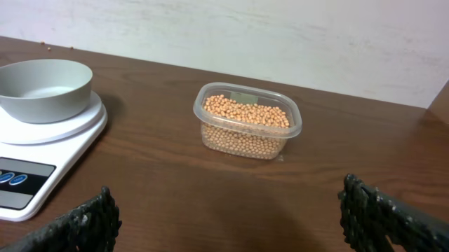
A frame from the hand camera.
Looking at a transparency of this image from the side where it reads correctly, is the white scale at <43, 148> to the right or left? left
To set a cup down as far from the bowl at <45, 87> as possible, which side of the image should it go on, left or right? right
